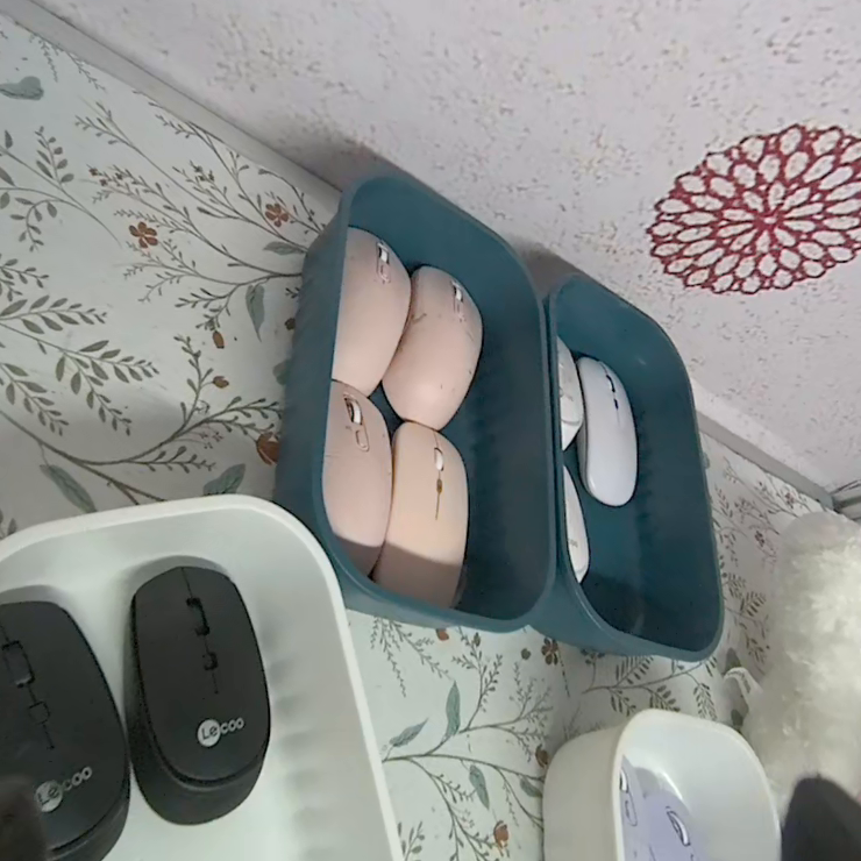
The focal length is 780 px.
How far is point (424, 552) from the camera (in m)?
0.438
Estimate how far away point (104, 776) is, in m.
0.291
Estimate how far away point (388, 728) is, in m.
0.411
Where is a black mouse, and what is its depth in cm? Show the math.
Pixel: (196, 656)
Endpoints: (129, 697), (266, 691)
Apparent size = sqrt((266 - 129)**2 + (697 - 691)**2) = 137 px
Physical size ~ 5.6 cm
Depth = focal length * physical size / apparent size = 780 * 5.6 / 137 = 31.9 cm
